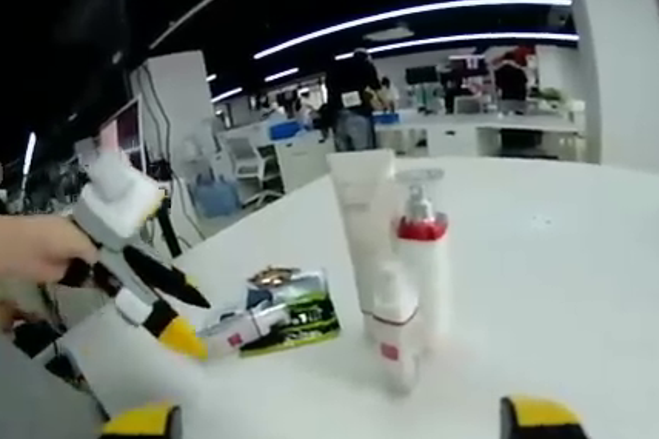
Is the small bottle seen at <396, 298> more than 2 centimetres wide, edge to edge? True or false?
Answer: true
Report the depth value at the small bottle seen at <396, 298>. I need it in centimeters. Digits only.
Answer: 21.6
